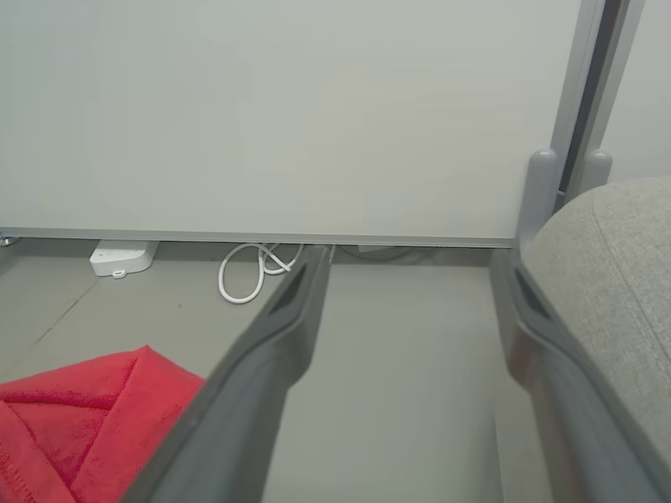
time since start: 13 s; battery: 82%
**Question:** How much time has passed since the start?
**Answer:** 13 seconds have passed since the start.

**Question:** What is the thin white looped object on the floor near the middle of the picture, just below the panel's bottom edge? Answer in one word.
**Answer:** Cable

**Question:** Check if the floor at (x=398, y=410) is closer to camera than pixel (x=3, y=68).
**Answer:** Yep.

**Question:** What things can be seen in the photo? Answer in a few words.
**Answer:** White panels, red fabric, white cable, small white box, grey upholstered item, gripper fingers, floor

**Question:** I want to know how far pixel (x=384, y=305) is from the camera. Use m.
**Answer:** 0.678 m.

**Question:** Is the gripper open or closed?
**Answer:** The gripper is open, with a wide gap between its two fingers.

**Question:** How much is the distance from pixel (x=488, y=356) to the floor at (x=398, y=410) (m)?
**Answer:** 0.155 m.

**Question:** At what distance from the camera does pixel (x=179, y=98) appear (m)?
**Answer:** 0.609 m.

